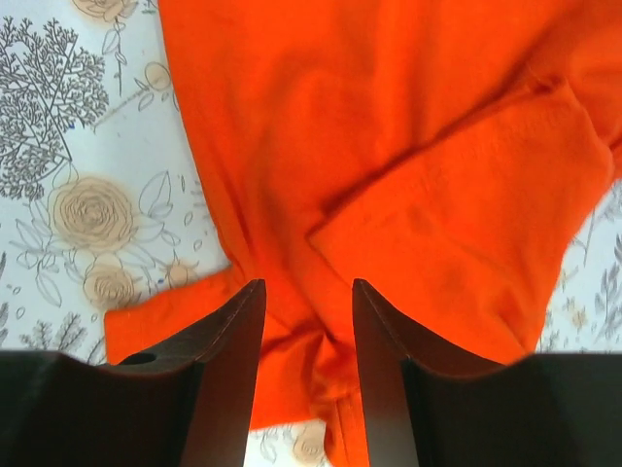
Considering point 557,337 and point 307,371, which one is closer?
point 307,371

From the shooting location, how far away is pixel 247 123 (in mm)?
185

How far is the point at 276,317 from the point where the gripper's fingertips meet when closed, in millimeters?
80

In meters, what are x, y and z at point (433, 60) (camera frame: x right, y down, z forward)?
(0.063, -0.091, 0.196)

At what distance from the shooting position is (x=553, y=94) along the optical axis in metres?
0.189

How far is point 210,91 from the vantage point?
0.597ft

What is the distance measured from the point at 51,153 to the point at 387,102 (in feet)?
0.555

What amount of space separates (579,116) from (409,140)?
8.6cm

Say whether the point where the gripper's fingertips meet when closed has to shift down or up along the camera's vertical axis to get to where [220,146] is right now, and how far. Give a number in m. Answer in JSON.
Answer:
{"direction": "up", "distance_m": 0.064}

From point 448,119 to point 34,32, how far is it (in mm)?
202

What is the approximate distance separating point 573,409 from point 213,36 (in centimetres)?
19.3

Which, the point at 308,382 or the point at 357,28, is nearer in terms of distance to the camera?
the point at 357,28

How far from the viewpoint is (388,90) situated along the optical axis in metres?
0.196

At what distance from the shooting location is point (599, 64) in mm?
191

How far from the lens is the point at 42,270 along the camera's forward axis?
0.200 m

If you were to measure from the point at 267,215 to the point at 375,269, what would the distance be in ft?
0.217

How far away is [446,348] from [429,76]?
0.532 ft

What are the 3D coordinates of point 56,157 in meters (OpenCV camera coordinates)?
(-0.124, -0.039, 0.185)

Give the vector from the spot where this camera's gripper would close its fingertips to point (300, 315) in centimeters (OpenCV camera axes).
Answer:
(-0.5, 2.6, 7.5)

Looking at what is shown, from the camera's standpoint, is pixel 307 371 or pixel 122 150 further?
pixel 307 371

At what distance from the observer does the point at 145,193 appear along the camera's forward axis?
197 mm

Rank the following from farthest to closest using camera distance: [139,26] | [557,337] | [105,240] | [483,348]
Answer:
[557,337]
[483,348]
[105,240]
[139,26]

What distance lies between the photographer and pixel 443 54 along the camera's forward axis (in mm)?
196

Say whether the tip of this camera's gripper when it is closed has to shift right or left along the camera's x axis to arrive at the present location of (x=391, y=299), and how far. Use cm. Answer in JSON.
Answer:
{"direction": "right", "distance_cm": 4.7}

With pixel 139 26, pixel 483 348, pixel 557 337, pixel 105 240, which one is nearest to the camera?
pixel 139 26

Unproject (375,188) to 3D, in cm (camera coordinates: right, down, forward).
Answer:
(3.4, -2.6, 20.5)

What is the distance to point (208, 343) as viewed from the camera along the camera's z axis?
0.084 metres
